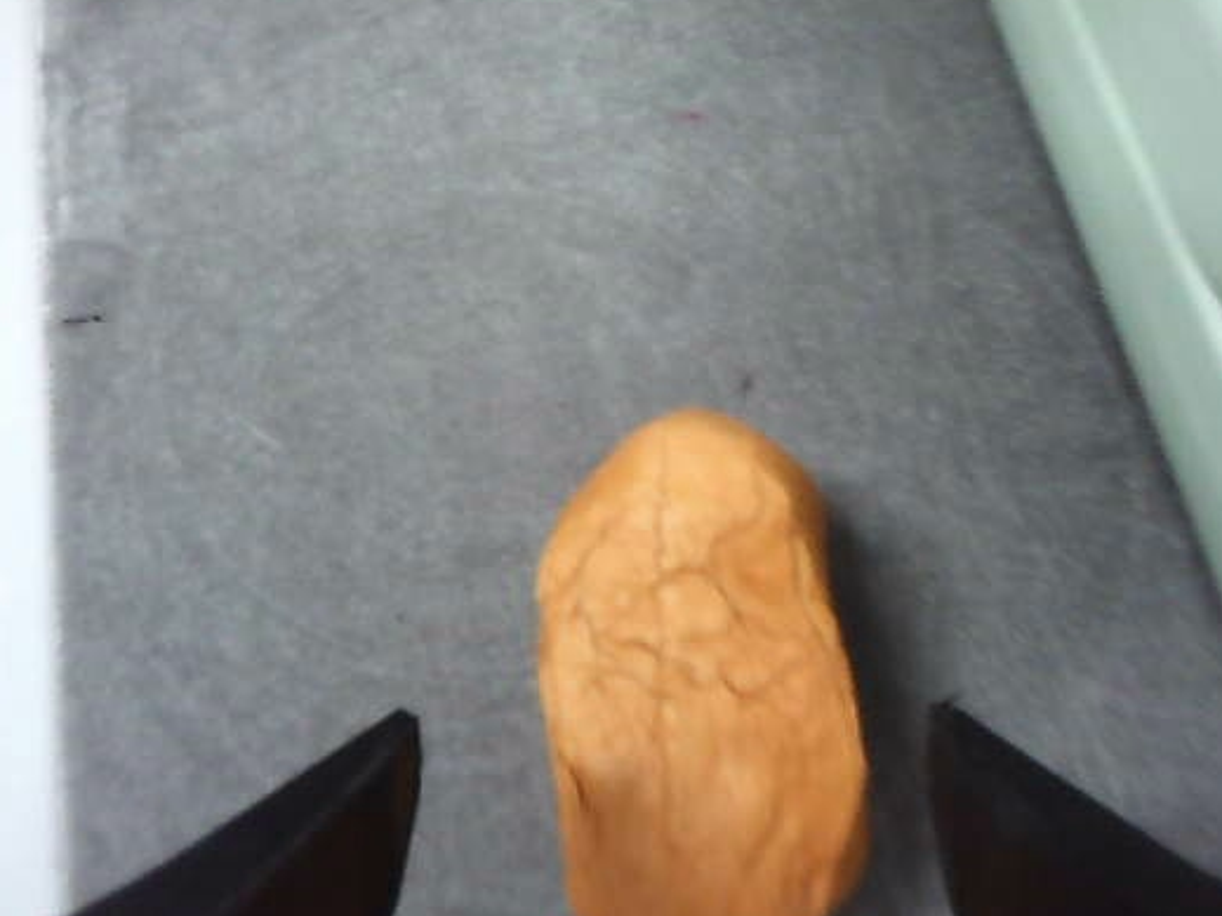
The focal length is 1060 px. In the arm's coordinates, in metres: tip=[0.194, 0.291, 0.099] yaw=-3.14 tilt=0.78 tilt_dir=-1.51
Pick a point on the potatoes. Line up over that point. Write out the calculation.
Potatoes: at (700, 695)
Going straight down, the gripper lands at: (687, 779)
Gap right in the image ~ 0.002 m
Gap up in the image ~ 0.011 m
Image right, in the arm's axes = (cos(yaw), sin(yaw)) = (cos(-3.14), sin(-3.14)) = (-1.000, -0.002)
Image up, in the arm's axes = (-sin(yaw), cos(yaw)) = (0.002, -1.000)
Move = gap right * image right + gap up * image up = 0.002 * (-1.000, -0.002) + 0.011 * (0.002, -1.000) = (-0.002, -0.011) m
Goal = tip + move = (0.194, 0.291) + (-0.002, -0.011) = (0.192, 0.280) m
Distance to move = sqrt((-0.002)**2 + (-0.011)**2) = 0.011 m
Lined up already (within 0.02 m)? 0.011 < 0.02, so yes
